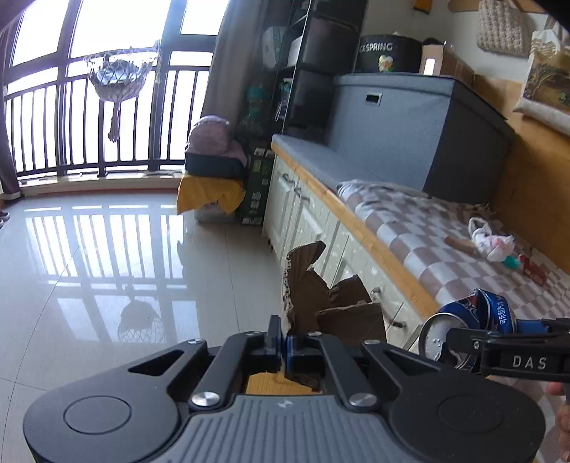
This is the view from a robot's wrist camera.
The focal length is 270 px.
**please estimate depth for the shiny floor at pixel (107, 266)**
Close to 980 mm.

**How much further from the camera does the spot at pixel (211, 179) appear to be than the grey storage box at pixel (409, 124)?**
By about 627 mm.

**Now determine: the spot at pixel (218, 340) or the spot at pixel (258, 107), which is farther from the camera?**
The spot at pixel (258, 107), it's more distant.

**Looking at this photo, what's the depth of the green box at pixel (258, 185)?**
Close to 1366 mm.

